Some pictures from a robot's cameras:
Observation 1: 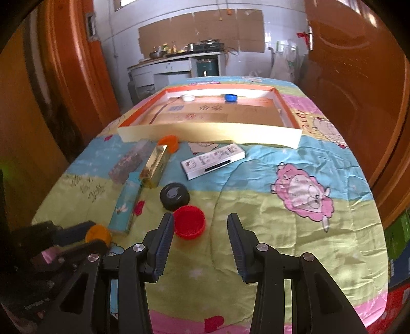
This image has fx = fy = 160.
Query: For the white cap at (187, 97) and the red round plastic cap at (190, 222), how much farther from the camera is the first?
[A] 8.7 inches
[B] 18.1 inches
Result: [A]
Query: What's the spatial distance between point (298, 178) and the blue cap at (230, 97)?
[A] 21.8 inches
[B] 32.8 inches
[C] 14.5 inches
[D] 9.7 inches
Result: [D]
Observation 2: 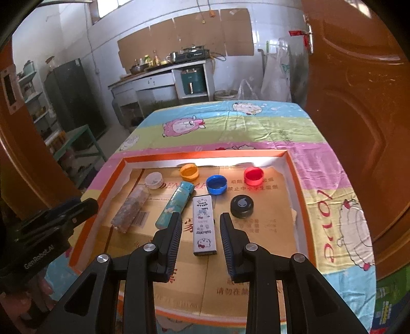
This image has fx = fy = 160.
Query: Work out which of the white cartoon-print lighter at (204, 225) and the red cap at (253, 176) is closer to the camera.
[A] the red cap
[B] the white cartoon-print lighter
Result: [B]
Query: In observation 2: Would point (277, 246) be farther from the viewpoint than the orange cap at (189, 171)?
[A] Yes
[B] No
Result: [B]
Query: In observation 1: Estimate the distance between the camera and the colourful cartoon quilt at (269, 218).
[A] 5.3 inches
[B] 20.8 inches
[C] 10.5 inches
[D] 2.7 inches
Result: [A]
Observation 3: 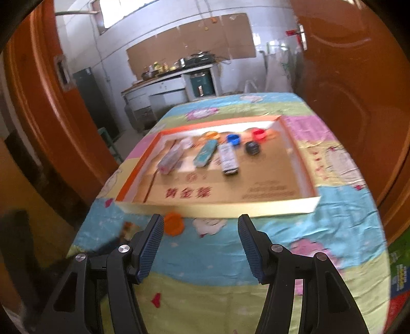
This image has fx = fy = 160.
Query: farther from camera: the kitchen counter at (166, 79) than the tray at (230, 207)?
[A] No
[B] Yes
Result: [B]
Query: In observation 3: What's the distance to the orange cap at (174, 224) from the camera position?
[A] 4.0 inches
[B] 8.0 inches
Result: [B]
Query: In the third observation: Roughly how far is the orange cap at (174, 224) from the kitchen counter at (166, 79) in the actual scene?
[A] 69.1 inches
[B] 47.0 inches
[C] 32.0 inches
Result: [A]
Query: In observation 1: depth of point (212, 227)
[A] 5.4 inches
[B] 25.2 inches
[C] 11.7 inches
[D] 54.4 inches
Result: [A]
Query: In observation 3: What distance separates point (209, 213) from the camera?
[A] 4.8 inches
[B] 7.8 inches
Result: [B]
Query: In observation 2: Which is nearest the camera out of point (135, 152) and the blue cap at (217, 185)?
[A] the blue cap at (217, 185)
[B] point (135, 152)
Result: [A]
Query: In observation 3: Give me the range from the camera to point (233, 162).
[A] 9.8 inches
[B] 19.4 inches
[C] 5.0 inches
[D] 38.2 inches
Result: [A]
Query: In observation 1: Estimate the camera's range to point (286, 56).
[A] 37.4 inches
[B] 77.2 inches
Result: [A]
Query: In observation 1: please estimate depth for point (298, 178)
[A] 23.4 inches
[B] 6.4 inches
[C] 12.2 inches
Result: [B]
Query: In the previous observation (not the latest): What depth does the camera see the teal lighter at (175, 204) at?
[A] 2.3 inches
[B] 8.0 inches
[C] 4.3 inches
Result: [B]
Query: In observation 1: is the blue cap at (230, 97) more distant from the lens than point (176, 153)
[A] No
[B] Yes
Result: [B]
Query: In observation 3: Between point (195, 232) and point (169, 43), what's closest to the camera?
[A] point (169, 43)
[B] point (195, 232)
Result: [B]
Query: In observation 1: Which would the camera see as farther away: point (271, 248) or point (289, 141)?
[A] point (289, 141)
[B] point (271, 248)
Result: [A]
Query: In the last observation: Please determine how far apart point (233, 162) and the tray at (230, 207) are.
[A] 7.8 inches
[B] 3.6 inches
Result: [B]
